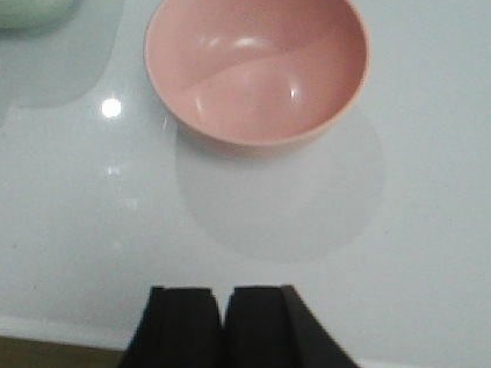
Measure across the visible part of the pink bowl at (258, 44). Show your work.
True span ≈ 13.4 cm
Edge pixels: (145, 56), (367, 56)
Span in pixels = 367 − 145 = 222 px
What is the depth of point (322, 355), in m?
0.09
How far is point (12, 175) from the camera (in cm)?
37.2
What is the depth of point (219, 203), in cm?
36.4
